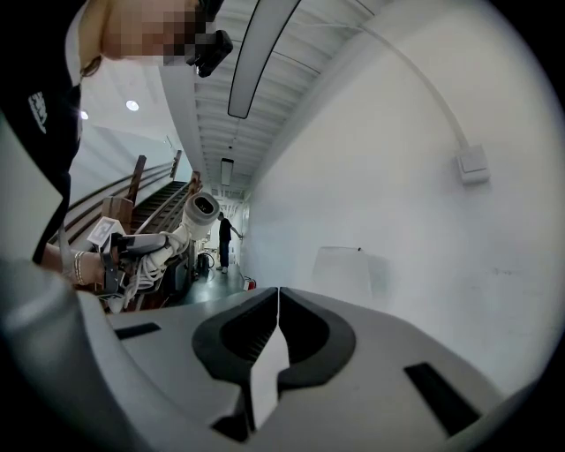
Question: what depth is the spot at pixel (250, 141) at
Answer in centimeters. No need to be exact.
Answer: 210 cm

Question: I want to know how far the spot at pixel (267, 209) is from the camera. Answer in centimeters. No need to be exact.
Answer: 184 cm

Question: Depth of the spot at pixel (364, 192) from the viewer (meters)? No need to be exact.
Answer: 0.52 m

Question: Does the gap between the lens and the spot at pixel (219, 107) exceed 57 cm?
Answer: Yes

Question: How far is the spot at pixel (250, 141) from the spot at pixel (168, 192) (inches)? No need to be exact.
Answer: 149 in

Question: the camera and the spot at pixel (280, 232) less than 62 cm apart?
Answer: No

